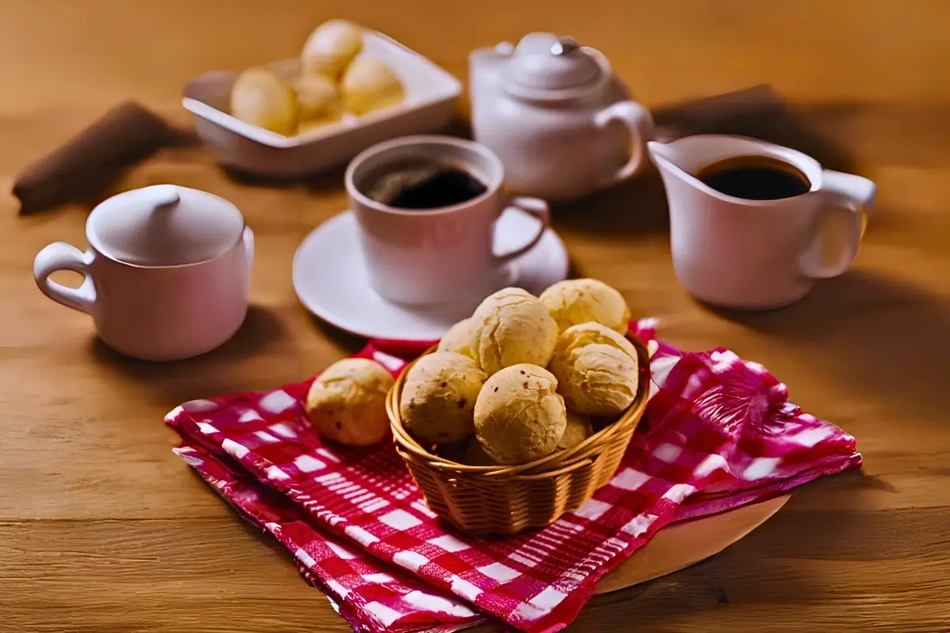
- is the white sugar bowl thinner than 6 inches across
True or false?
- true
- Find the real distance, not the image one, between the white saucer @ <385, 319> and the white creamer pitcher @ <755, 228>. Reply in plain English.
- 7.9 inches
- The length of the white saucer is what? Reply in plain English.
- Roughly 6.0 inches.
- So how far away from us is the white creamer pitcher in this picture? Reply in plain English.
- 33.6 inches, roughly.
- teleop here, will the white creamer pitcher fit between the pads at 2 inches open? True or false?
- false
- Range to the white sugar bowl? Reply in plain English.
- About 32.1 inches from the camera.
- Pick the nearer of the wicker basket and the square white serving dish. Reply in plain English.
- The wicker basket is nearer.
